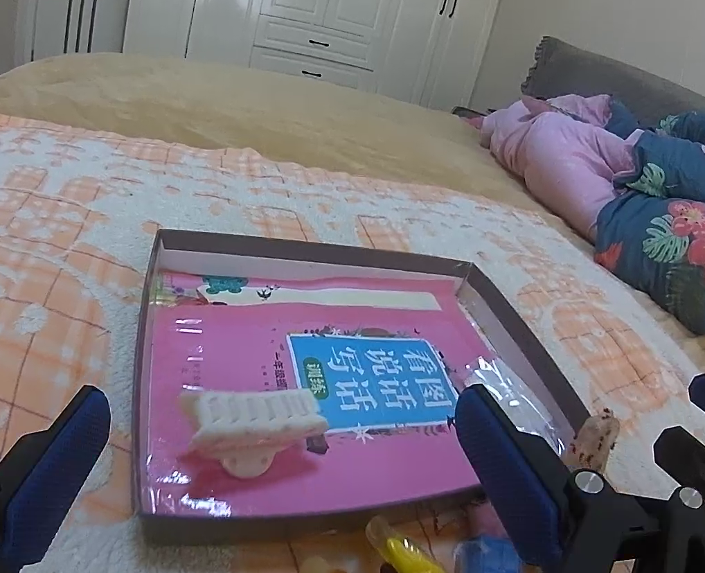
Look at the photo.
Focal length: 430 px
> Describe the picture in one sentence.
A shallow open box holding a pink booklet with Chinese writing and a white clip-like object sits on a bed, with gripper fingers on either side and white cabinets behind.
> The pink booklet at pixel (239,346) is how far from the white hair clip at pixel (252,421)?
3.7 inches
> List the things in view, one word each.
bed, blanket, box, booklet, clip, bedding, headboard, cabinets, gripper
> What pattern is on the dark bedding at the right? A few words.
pink flowers and green leaves
